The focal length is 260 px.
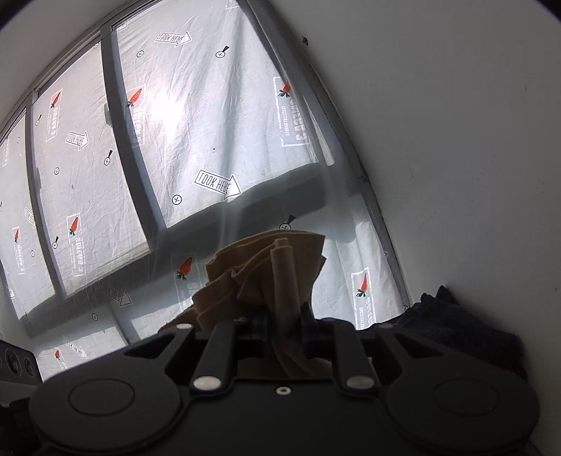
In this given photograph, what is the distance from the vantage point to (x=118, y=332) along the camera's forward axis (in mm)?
709

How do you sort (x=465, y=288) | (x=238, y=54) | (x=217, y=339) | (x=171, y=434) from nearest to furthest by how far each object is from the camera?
1. (x=171, y=434)
2. (x=217, y=339)
3. (x=465, y=288)
4. (x=238, y=54)

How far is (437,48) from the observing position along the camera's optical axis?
0.18 metres

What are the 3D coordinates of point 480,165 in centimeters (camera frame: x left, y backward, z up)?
(-22.1, -22.7, 8.9)

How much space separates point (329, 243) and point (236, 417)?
2.078 ft

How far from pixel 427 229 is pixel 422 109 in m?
0.23

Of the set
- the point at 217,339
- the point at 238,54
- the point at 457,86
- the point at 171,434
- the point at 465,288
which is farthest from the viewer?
the point at 238,54

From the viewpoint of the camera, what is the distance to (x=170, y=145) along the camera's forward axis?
658 mm

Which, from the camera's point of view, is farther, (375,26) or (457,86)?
(375,26)

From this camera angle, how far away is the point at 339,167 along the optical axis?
0.62 meters

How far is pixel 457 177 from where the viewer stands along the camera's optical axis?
0.933ft

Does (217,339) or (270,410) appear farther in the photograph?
(217,339)

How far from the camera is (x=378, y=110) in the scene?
16.26 inches

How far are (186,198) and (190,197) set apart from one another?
0.036 feet

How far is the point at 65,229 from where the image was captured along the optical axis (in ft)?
2.29

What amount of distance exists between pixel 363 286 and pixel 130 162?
0.76 m

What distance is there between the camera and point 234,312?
0.427 feet

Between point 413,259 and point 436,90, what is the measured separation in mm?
414

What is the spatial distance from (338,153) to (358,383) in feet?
2.08

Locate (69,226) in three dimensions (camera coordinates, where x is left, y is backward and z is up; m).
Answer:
(0.779, -0.698, 0.061)

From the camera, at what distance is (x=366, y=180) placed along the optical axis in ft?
2.13

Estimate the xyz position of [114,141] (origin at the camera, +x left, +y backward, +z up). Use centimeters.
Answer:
(55.0, -65.4, 32.7)

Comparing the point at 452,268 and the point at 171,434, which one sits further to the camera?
the point at 452,268
